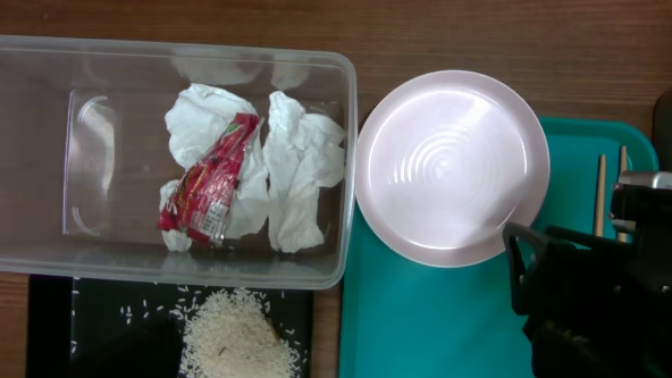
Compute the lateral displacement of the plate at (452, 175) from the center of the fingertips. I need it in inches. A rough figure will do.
right by 4
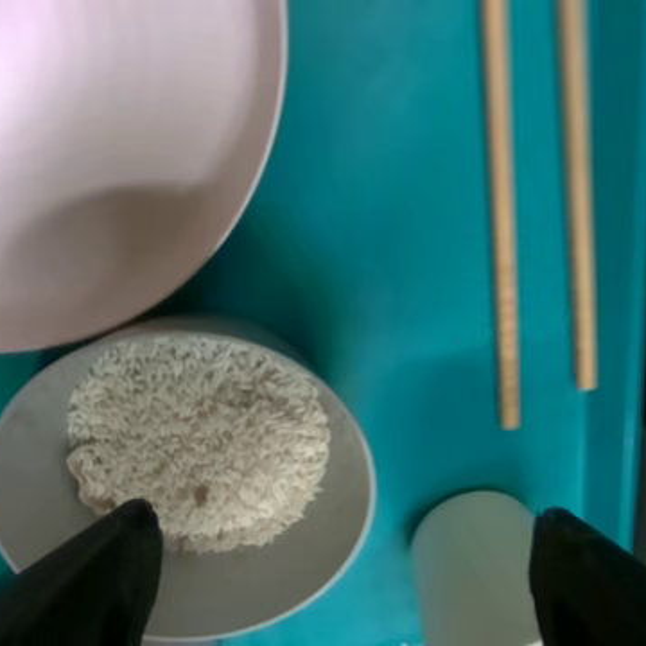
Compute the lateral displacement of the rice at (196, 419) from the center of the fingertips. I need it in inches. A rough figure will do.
left by 2
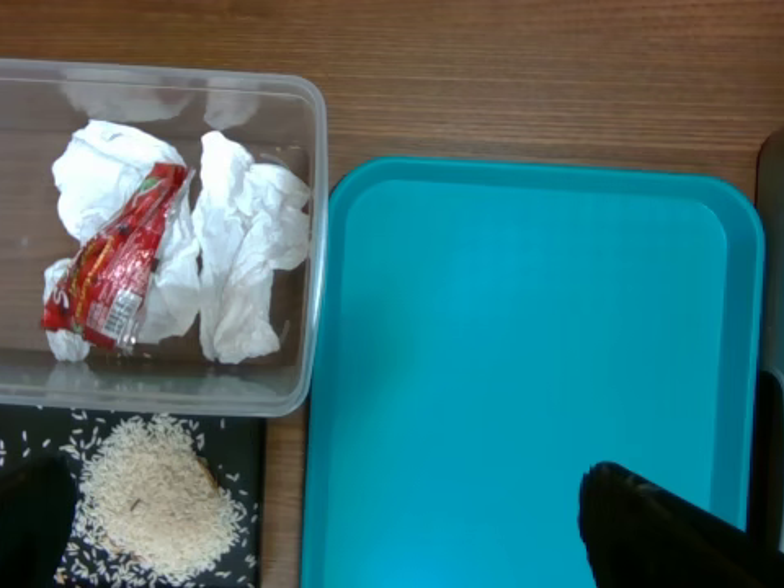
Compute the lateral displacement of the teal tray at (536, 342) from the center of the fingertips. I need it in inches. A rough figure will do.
right by 6
